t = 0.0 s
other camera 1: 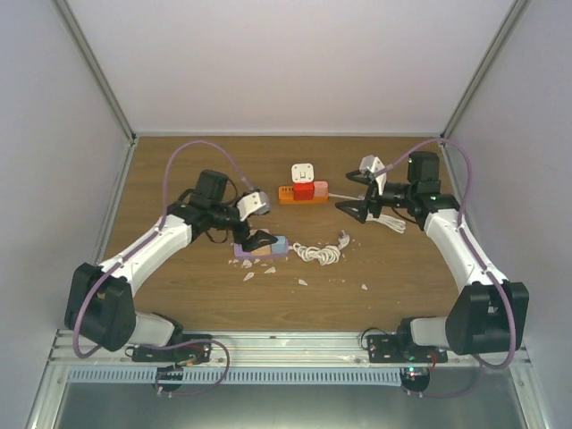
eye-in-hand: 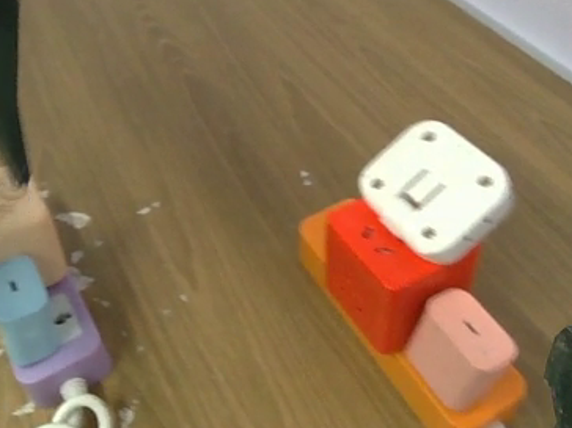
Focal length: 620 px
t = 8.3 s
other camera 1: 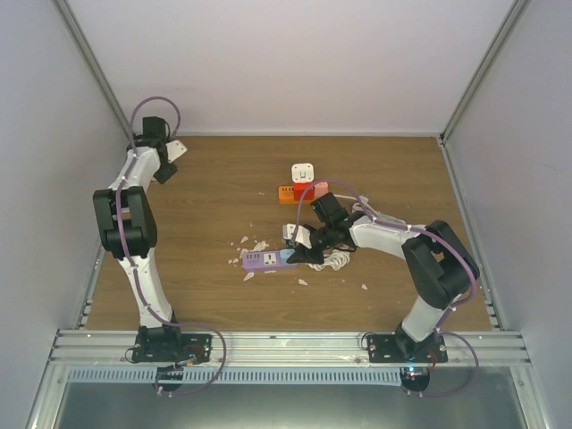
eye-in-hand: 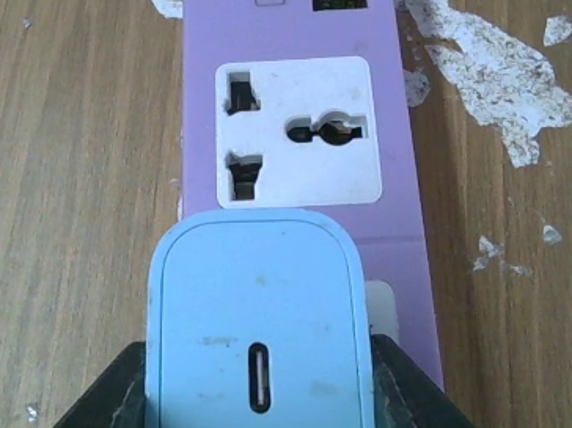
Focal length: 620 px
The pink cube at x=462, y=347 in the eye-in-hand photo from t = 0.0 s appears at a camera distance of 12 inches.
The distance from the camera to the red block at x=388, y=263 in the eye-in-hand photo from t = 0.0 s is 12 inches.
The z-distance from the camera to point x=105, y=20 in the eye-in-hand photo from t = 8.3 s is 7 inches.
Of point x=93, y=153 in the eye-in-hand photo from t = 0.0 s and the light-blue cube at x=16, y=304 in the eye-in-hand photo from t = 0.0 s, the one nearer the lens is the light-blue cube at x=16, y=304 in the eye-in-hand photo from t = 0.0 s.
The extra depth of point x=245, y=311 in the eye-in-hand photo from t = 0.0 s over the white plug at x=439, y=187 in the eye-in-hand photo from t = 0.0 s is 4 inches.
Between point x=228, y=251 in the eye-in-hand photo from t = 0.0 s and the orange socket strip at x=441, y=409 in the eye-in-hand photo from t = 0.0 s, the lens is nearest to the orange socket strip at x=441, y=409 in the eye-in-hand photo from t = 0.0 s.
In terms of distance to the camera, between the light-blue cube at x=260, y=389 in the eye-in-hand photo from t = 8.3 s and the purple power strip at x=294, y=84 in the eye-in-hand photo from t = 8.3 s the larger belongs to the purple power strip.
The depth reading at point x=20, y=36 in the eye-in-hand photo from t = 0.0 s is 24 inches.
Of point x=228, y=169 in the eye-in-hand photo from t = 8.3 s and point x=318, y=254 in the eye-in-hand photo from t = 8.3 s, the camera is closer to point x=318, y=254 in the eye-in-hand photo from t = 8.3 s.
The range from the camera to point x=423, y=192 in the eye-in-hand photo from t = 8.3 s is 6 inches.
